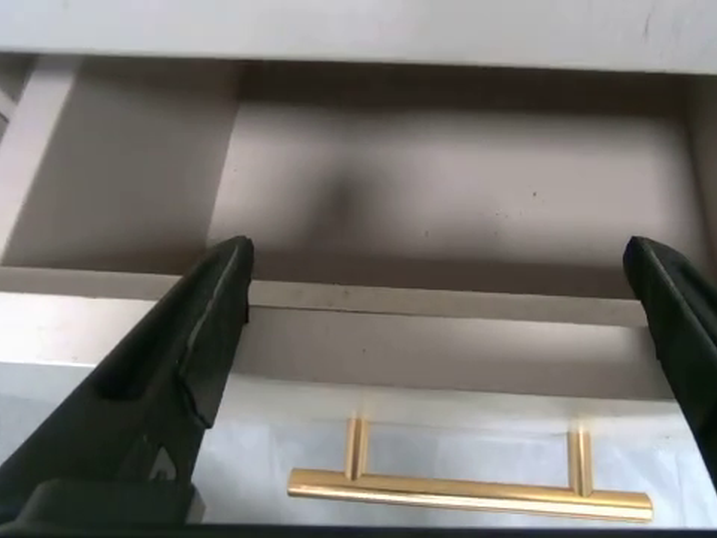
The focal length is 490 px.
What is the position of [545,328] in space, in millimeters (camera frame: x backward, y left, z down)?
(-134, -53, 17)

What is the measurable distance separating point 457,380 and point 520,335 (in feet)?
0.07

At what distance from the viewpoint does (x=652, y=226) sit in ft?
0.97

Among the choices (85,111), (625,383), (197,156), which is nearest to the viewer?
(625,383)

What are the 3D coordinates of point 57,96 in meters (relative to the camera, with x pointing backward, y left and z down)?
(-0.197, 0.114, -0.066)

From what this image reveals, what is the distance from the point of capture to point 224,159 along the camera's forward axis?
13.81 inches

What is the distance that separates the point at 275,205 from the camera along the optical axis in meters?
0.33

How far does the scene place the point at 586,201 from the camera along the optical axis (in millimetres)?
304

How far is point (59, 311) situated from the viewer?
0.15m

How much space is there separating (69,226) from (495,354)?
0.17 m

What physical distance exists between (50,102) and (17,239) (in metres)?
0.06

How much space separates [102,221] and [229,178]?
131 millimetres

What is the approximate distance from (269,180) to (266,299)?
0.21 m

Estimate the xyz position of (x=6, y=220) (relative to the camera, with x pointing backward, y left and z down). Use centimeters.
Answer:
(-17.8, 11.9, -1.7)

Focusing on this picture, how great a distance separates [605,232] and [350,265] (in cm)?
16.3

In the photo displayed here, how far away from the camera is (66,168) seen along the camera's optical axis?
20.1 cm

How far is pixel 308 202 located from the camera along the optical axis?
0.33 metres

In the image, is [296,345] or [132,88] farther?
[132,88]

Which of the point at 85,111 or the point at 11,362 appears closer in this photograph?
the point at 11,362

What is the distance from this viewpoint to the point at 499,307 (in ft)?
0.46

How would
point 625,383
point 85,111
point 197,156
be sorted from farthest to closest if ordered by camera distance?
1. point 197,156
2. point 85,111
3. point 625,383

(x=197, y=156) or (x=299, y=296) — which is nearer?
(x=299, y=296)

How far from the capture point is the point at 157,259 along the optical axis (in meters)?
0.27
